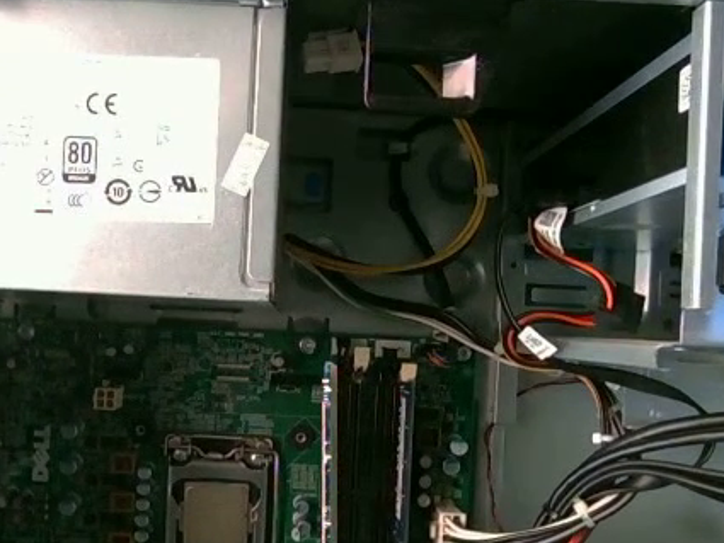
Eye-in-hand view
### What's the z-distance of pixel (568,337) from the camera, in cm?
26.0

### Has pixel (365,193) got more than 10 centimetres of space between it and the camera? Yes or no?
yes

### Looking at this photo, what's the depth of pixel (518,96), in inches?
11.5

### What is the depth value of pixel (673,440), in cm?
25.2

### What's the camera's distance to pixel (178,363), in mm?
306

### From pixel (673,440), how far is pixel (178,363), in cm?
20.6

